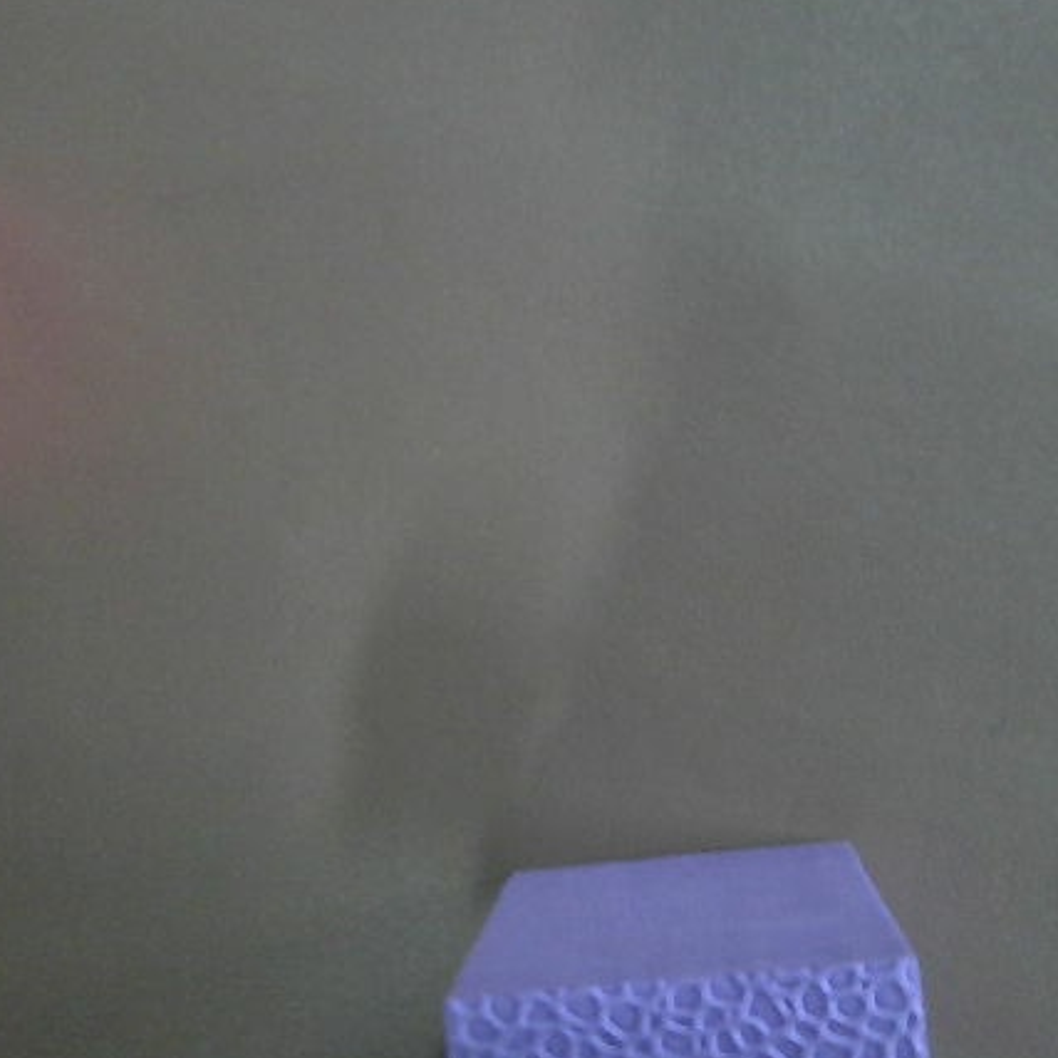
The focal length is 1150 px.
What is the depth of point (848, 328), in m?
0.208
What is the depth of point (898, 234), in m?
0.208
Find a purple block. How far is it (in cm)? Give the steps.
Location: (732, 979)
Opposite edges: (459, 978), (918, 978)
Span in pixels = 918 − 459 = 459 px
Actual span ≈ 5.9 cm
Distance from the camera = focal length × actual span / span in pixels = 1150 × 5.9 / 459 = 14.8 cm
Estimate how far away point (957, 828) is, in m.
0.203
